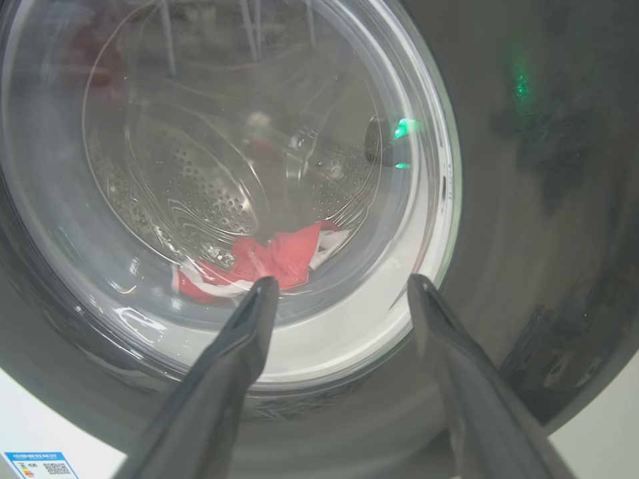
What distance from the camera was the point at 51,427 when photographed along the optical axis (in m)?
0.37

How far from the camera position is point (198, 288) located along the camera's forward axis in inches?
13.81

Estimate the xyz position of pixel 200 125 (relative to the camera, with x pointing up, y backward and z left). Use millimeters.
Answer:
(115, -340, 119)

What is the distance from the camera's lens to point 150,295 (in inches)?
13.24

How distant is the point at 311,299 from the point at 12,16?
32.2 cm

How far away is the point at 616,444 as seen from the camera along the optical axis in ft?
1.74

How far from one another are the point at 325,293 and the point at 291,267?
53 millimetres

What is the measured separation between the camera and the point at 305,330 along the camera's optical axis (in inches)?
13.84

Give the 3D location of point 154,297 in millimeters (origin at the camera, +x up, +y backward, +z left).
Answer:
(-60, -336, 167)

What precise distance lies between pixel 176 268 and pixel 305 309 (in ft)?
0.47

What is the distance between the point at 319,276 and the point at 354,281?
0.137 feet

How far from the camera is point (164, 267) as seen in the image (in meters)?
0.35

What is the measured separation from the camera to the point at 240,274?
374 mm

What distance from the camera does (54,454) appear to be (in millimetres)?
393

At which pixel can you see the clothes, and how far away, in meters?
[275,259], 0.379 meters
